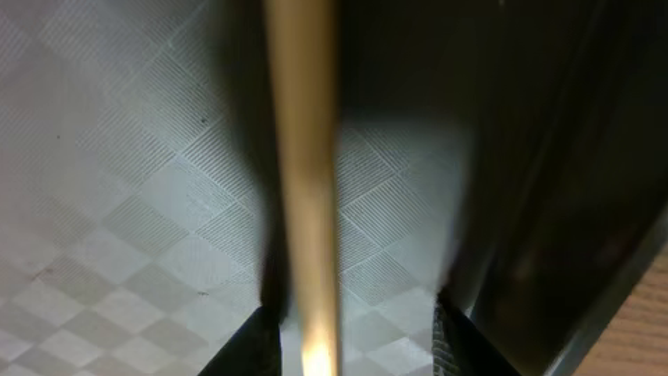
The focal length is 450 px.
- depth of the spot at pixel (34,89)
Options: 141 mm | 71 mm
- 71 mm
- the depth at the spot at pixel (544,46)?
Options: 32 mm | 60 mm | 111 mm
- 60 mm
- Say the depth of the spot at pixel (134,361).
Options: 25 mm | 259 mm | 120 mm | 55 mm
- 120 mm
